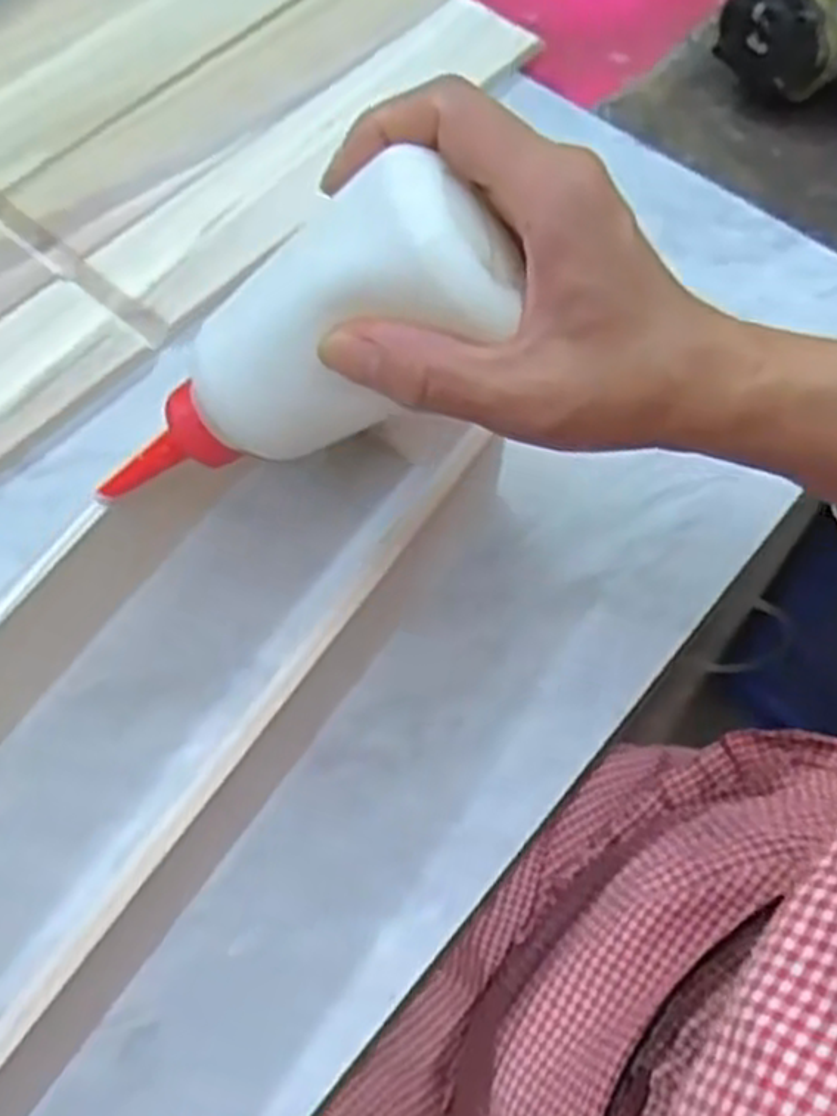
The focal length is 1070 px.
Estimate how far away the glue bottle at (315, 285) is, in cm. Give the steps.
Edge pixels: (99, 498), (463, 183)
Actual span ≈ 14.5 cm
Apparent span = √((463 - 99)² + (498 - 183)²) = 481 px
Distance from the camera = focal length × actual span / apparent span = 1070 × 14.5 / 481 = 32.3 cm
